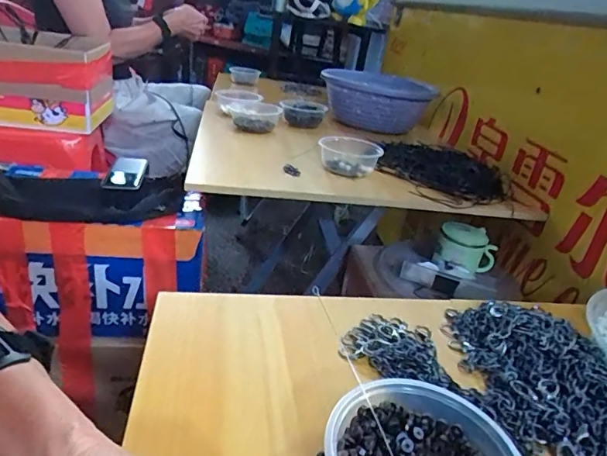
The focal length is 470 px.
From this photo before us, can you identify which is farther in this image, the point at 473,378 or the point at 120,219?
the point at 120,219

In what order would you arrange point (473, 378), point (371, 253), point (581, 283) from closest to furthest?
1. point (473, 378)
2. point (581, 283)
3. point (371, 253)

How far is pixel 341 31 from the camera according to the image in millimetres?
1796

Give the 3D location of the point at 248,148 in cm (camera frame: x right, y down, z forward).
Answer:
(-10.5, -15.0, 88.4)

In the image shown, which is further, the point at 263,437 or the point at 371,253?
the point at 371,253

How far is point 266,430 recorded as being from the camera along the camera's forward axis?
318 mm

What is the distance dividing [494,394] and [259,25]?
238.0 centimetres

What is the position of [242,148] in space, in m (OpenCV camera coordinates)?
(-0.115, -0.150, 0.887)

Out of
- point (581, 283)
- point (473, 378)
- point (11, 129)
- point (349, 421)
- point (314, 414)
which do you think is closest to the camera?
point (349, 421)

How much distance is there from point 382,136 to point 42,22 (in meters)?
0.904

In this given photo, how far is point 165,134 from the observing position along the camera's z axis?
1.307 metres

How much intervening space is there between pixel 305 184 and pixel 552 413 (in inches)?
18.53

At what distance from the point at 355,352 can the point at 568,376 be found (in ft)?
0.547

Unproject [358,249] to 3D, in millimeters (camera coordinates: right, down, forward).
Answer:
(105, 40, 884)

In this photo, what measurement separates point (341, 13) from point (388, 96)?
904mm

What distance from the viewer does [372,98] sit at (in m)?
1.006

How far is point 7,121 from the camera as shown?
96.5cm

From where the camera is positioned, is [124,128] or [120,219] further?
[124,128]

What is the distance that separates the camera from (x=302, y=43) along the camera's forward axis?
6.663 feet

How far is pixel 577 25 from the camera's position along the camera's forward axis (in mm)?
714

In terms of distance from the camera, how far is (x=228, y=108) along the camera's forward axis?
1.030 meters

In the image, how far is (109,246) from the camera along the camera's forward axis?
648mm

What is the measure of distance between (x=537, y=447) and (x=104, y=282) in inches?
22.69
